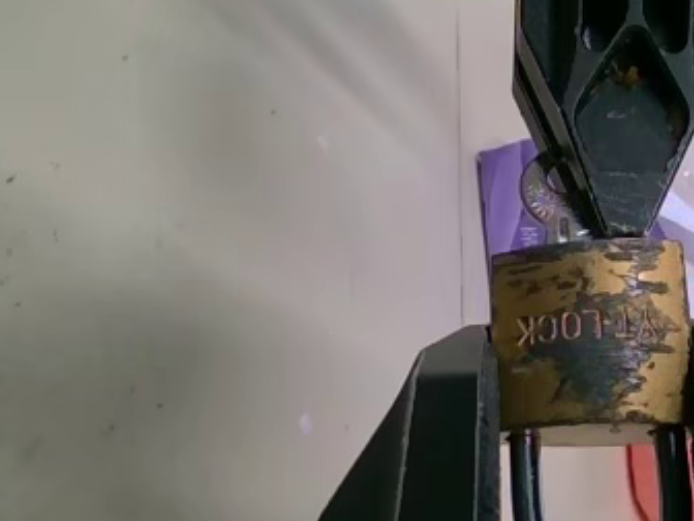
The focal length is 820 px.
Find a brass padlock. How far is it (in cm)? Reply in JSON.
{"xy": [591, 313], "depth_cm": 9.2}
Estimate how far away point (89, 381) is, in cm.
16.3
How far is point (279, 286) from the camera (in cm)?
23.0
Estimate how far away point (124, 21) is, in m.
0.199
